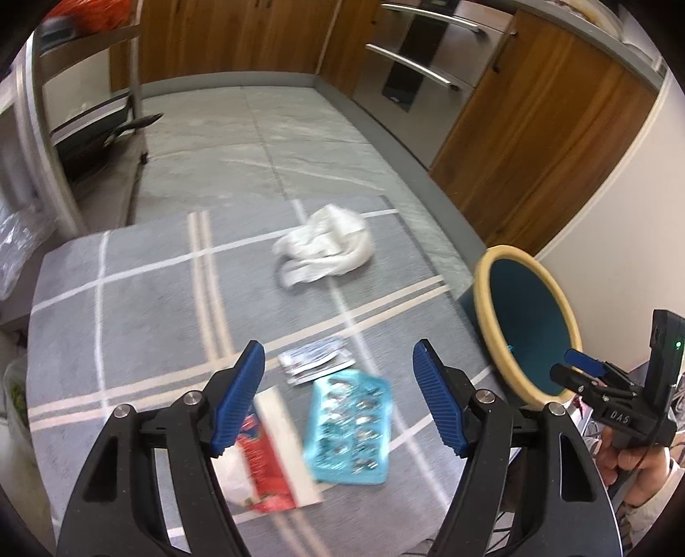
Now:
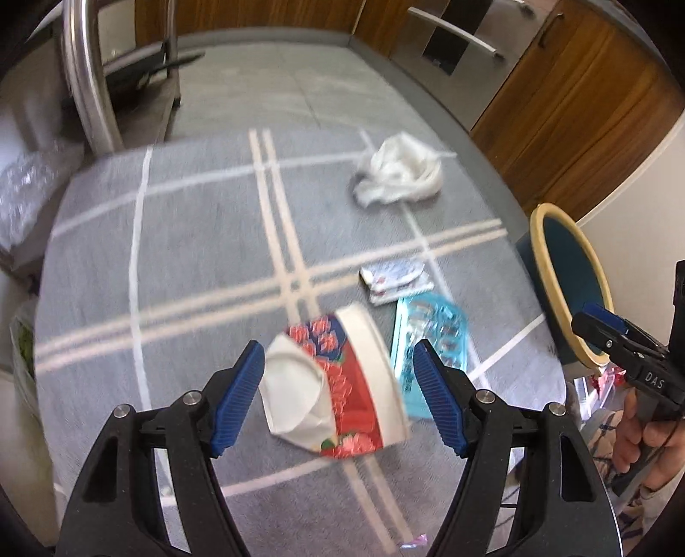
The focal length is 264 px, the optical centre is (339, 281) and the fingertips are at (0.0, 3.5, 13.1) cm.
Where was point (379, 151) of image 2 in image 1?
[308, 224]
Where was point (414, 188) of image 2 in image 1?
[338, 263]
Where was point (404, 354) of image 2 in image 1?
[318, 429]
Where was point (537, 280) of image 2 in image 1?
[480, 334]
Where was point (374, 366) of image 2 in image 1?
[287, 443]
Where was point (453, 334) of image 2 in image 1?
[372, 408]
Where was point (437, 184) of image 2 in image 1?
[364, 255]
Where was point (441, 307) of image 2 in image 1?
[361, 382]
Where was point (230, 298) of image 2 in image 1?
[173, 380]
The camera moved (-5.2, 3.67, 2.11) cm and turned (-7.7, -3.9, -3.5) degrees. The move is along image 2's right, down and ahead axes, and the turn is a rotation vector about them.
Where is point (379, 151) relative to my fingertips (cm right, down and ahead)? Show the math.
Same point in image 1: (308, 224)
Lens distortion: too large to triangulate
Depth by eye ~ 25.1 cm
Right of the camera ~ 4.3 cm
Down from the camera ~ -13.7 cm
From the fingertips = (right, down, depth) - fingertips = (4.3, -13.7, 25.1) - (0.0, 3.5, 13.1) = (4.3, -17.2, 12.0) cm
Is that point where the fingertips would close? no
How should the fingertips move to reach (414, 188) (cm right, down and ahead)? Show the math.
Same point in image 1: (338, 263)
Lens distortion: too large to triangulate
Depth by eye ~ 22.9 cm
Right of the camera ~ 7.0 cm
Down from the camera ~ -8.7 cm
From the fingertips = (right, down, depth) - fingertips = (7.0, -8.7, 22.9) - (0.0, 3.5, 13.1) = (7.0, -12.2, 9.8) cm
Is that point where the fingertips would close? no
